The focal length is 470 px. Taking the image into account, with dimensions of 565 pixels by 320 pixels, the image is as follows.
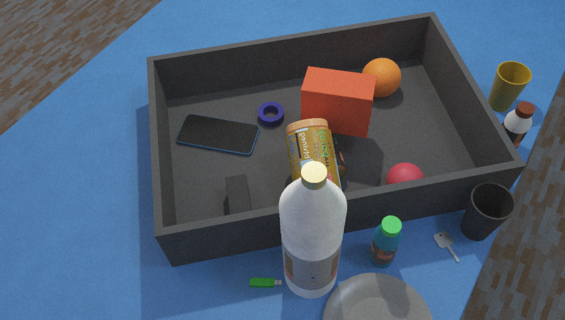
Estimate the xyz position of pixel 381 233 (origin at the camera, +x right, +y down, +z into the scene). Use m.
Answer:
(0.152, 0.113, 0.727)

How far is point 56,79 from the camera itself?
2.163m

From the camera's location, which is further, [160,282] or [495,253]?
[495,253]

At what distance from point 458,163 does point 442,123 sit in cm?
9.8

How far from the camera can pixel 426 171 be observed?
2.974 feet

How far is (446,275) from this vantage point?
0.792 metres

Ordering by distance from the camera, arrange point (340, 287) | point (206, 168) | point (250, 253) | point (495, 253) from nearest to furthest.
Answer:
point (340, 287), point (250, 253), point (206, 168), point (495, 253)

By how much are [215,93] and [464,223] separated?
22.53 inches

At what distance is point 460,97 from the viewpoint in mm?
918

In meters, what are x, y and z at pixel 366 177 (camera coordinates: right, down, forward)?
(0.159, 0.032, 0.904)

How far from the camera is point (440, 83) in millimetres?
993

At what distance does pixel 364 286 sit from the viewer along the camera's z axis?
775mm

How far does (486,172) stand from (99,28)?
2125 millimetres

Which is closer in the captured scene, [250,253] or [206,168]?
[250,253]

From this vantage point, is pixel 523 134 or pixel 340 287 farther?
pixel 523 134

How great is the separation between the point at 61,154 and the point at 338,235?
0.635 meters

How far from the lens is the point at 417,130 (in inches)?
37.95

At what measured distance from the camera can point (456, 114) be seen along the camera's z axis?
947 mm

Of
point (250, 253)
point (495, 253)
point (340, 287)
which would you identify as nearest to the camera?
point (340, 287)

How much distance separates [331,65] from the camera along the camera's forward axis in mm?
1046

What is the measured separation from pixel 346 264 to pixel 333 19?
2.096ft

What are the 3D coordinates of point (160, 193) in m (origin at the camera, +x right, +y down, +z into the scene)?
(-0.195, 0.053, 0.762)

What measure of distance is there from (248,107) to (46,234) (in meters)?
0.460
